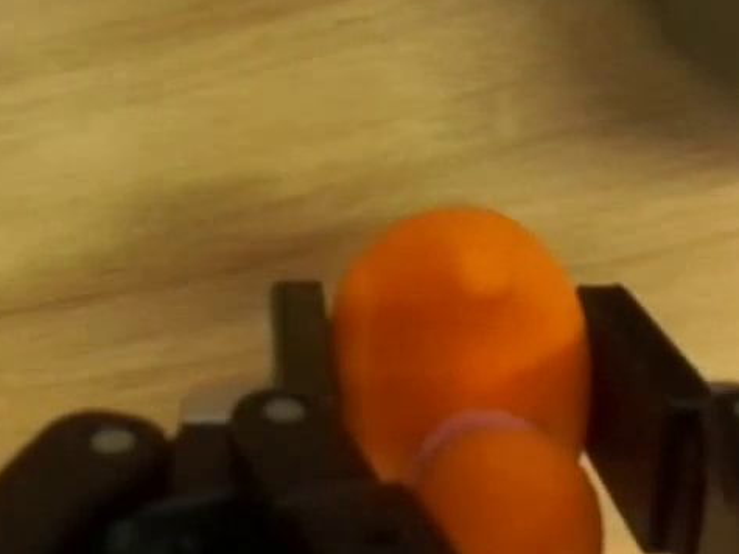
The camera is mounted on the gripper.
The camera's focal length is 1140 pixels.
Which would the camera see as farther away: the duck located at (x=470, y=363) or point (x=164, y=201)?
Point (x=164, y=201).
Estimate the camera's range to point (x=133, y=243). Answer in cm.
22.9 centimeters.
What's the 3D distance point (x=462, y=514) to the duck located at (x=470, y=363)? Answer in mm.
22 millimeters.
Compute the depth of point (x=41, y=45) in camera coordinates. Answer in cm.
21.1 centimeters.
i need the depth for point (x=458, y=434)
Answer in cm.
14.2 centimeters.
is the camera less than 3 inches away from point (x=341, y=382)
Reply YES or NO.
NO.
